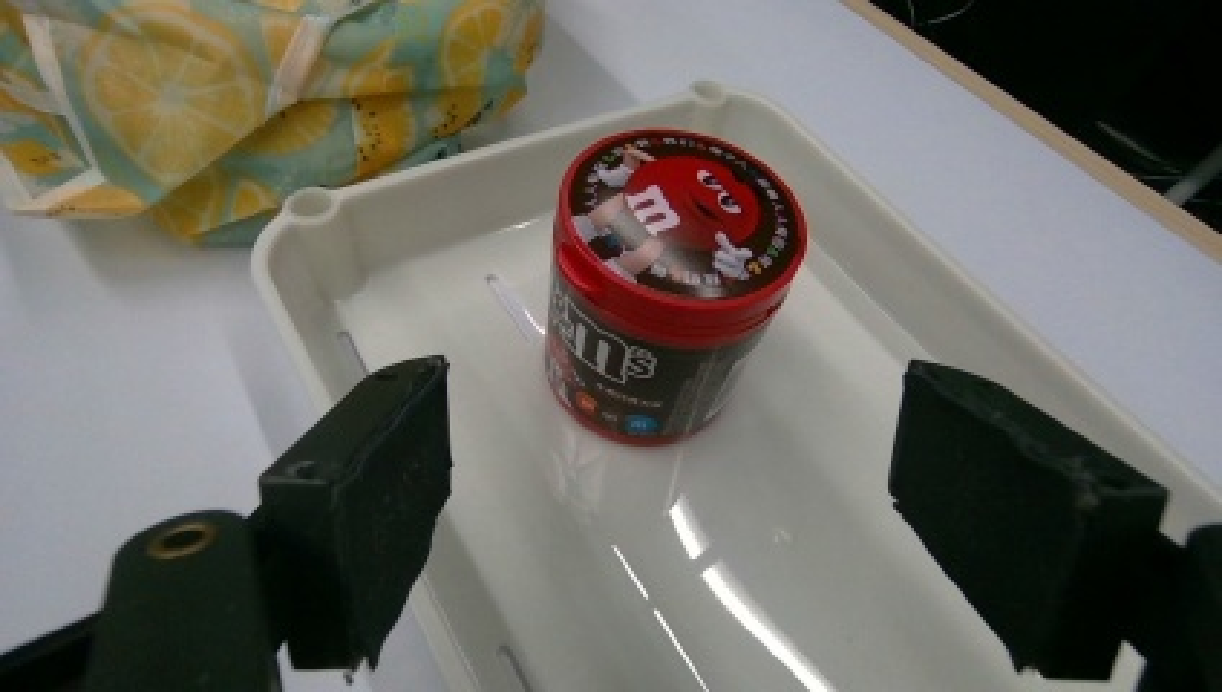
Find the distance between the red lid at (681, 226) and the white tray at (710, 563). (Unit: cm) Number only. 10.1
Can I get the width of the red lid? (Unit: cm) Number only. 6.3
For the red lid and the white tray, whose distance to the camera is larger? white tray
